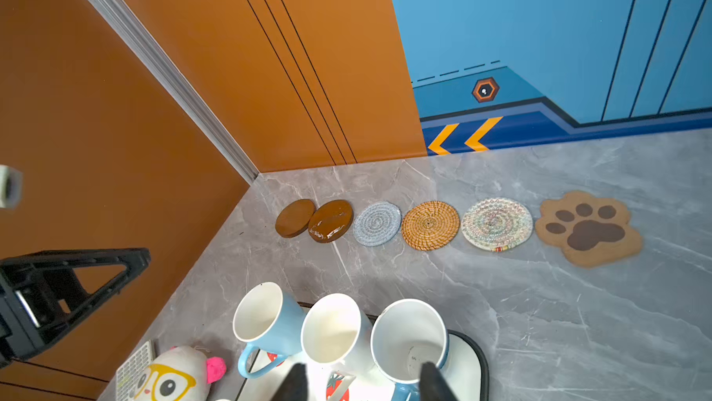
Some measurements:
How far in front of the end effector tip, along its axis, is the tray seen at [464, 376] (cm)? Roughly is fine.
Something like 15 cm.

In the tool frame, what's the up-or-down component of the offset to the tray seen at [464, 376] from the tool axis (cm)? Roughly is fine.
Approximately 22 cm down.

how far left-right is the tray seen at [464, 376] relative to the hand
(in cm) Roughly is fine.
Looks like 12 cm to the right.

